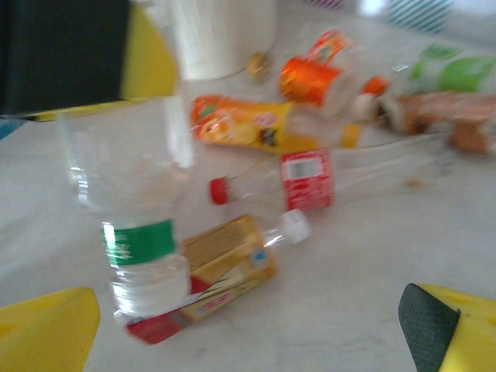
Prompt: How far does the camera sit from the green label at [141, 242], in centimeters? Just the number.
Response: 15.2

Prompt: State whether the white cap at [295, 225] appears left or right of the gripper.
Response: right

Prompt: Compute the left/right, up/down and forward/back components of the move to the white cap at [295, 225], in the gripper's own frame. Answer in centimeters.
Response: 4.6 right, then 8.6 down, then 17.2 forward

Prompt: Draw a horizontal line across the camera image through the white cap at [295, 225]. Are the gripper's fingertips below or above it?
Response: below

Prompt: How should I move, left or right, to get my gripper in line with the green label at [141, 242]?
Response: left

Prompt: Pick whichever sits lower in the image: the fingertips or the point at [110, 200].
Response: the fingertips

